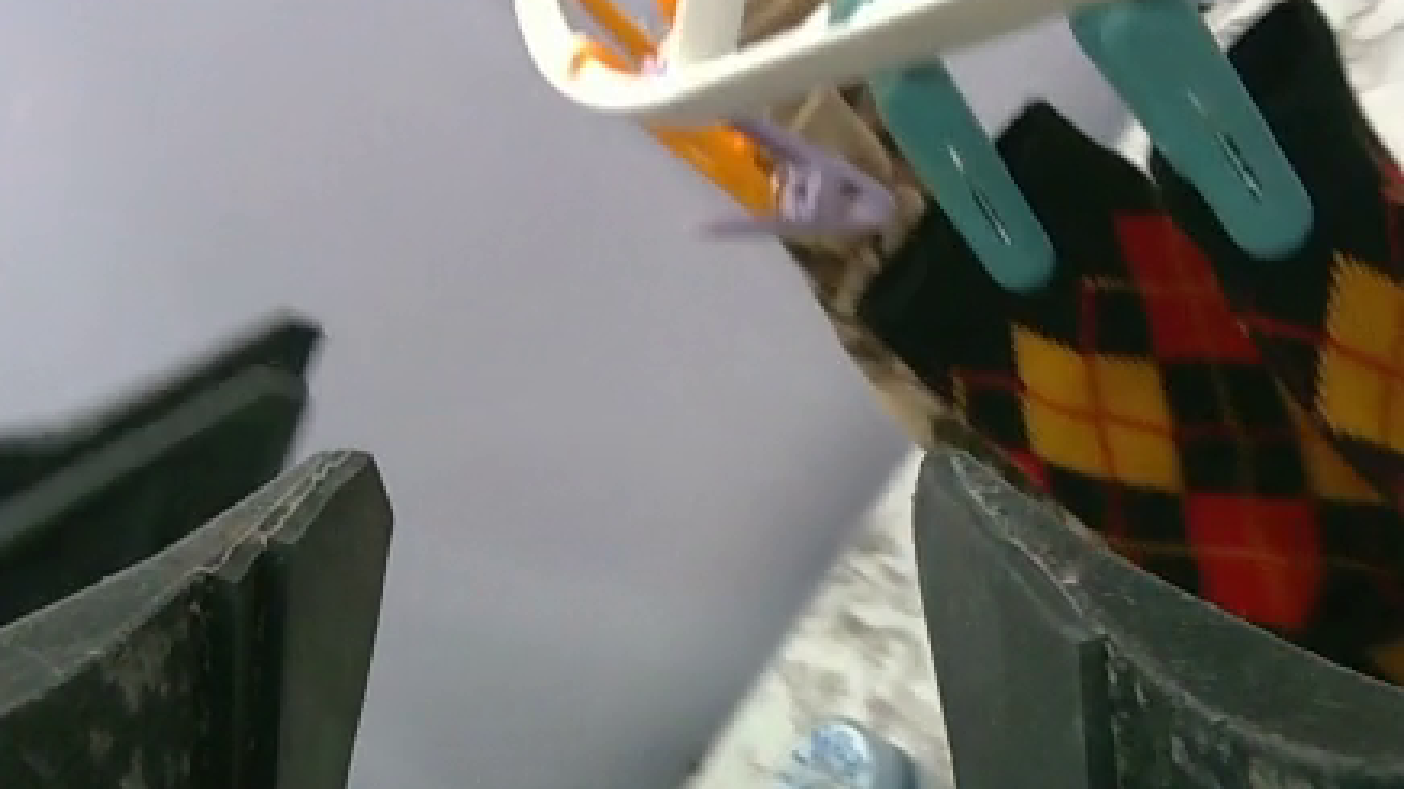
> Width across the teal clip seen at (1151, 40), please. Use a full sentence.
The teal clip seen at (1151, 40) measures 0.7 in across.
